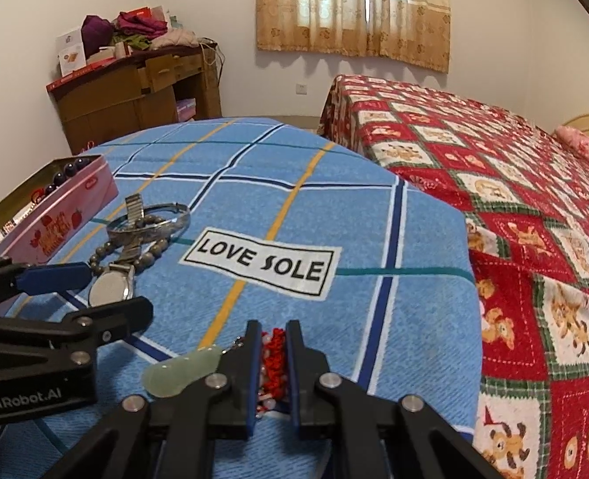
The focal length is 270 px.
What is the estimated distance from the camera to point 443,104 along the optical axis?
29.38 inches

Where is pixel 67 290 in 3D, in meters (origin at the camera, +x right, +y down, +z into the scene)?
(-0.160, 0.033, 0.138)

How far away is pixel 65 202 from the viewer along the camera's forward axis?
17.5 cm

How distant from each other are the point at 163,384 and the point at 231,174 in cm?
18.5

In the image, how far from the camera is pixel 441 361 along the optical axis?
8.9cm

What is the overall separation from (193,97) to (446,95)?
1.59 meters

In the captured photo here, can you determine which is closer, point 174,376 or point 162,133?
point 174,376

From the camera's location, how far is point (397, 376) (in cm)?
8.9

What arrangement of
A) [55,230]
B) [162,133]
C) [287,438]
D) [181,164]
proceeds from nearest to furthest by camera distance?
1. [287,438]
2. [55,230]
3. [181,164]
4. [162,133]

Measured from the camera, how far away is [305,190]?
20.3 cm

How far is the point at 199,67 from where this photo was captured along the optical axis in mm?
1482

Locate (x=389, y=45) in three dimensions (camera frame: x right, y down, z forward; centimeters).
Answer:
(72.6, -142.8, 150.4)

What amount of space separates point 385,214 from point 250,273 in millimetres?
90

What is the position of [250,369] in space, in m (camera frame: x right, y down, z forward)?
(-0.014, 0.043, 0.082)

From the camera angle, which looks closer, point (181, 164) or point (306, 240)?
point (306, 240)

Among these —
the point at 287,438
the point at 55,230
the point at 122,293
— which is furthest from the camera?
the point at 55,230

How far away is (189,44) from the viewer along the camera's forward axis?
3.929 feet

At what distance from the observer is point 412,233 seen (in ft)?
0.47

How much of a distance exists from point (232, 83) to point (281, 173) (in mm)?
2135

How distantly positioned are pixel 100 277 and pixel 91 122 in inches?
53.21

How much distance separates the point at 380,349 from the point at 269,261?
8.3 centimetres

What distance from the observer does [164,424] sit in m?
0.06
